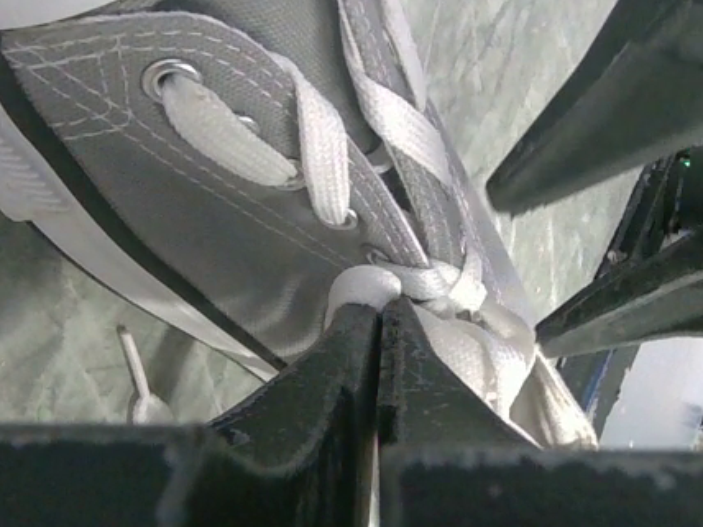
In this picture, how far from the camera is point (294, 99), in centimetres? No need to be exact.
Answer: 13
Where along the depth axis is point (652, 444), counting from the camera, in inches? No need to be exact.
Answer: 25
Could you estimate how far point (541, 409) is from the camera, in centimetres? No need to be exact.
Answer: 22
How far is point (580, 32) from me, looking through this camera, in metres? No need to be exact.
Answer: 0.33
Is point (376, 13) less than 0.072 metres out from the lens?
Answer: No
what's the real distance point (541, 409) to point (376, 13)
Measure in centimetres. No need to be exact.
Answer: 13
